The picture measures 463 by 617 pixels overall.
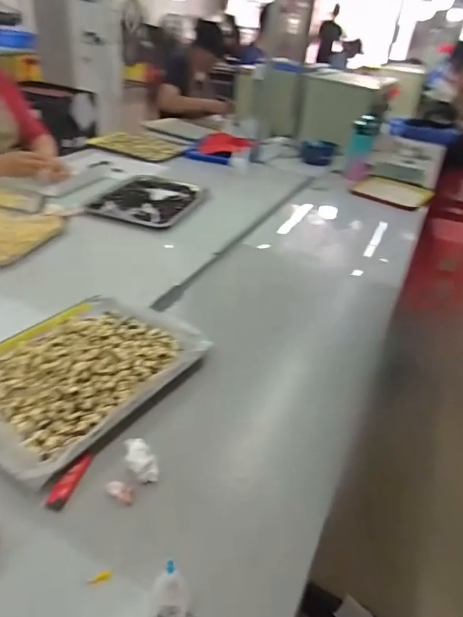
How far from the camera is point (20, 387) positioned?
2.056 feet

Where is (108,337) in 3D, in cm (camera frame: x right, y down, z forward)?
(-20.3, 4.7, 74.0)

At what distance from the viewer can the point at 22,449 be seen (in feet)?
1.72

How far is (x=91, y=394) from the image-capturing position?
0.62 m

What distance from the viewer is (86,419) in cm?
59.0

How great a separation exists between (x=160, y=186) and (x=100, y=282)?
20.82 inches

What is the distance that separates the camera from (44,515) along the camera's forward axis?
489mm

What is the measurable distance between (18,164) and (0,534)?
1080 mm

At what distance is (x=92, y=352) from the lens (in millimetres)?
694

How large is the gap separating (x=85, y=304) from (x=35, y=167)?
0.66 meters

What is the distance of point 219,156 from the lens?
164.1 cm

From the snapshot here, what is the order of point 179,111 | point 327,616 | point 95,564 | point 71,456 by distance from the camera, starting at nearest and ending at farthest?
point 95,564 < point 71,456 < point 327,616 < point 179,111

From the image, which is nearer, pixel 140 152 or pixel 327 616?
pixel 327 616

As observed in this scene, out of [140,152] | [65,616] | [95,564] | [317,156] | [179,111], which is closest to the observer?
[65,616]

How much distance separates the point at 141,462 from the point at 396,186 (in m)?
1.46

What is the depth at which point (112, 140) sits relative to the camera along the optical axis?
1.71 metres

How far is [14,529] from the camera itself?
470 millimetres

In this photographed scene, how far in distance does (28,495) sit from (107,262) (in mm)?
646

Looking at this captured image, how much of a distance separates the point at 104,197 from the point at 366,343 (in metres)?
0.94

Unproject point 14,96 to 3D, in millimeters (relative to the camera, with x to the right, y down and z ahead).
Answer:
(-727, -713, 1501)

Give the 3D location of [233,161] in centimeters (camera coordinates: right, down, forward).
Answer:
(0.7, -52.7, 160.5)

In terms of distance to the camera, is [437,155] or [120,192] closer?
[120,192]

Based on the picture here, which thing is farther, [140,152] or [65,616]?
[140,152]
